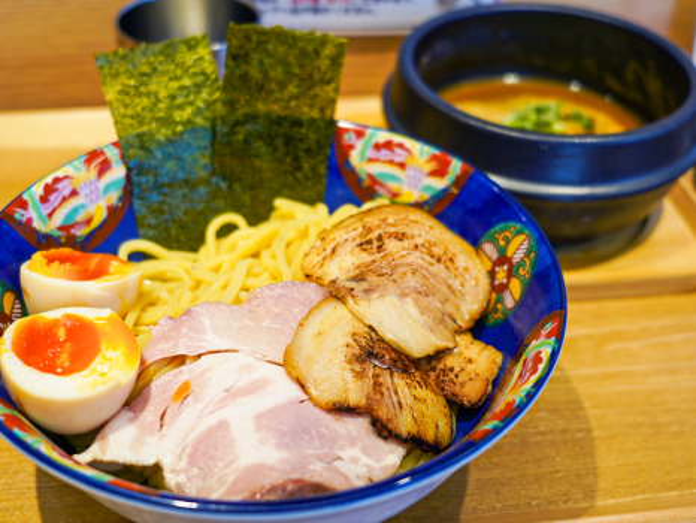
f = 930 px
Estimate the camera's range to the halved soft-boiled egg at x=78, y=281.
Roughly 36.6 centimetres from the viewpoint.
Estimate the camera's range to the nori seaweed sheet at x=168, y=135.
Roughly 42.4 centimetres from the viewpoint.
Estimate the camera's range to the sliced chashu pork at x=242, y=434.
Roughly 33.7 centimetres from the viewpoint.
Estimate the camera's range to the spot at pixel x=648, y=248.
Roughly 49.3 centimetres from the viewpoint.
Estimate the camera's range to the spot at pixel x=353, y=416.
Roughly 34.8 centimetres from the viewpoint.
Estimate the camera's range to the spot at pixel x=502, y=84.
Roughly 57.0 centimetres from the viewpoint.
